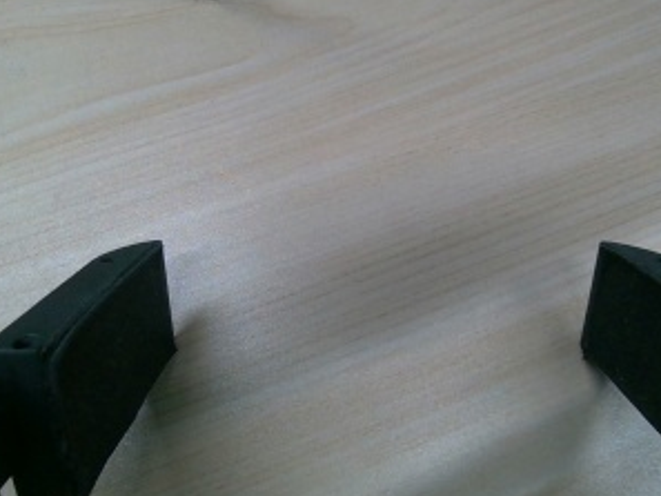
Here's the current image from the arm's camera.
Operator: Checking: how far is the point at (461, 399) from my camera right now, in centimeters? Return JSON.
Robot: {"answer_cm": 11.8}
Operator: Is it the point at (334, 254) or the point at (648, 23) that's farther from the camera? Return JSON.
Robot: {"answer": "point at (648, 23)"}
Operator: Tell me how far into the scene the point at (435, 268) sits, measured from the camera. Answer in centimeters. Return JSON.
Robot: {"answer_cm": 13.6}
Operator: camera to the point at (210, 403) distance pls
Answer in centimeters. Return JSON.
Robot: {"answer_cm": 11.7}
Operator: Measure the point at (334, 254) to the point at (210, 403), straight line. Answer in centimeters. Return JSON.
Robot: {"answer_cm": 5.1}
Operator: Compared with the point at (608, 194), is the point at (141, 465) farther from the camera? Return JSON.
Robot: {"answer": false}
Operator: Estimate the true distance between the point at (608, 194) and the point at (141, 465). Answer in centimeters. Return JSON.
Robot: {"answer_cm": 14.7}
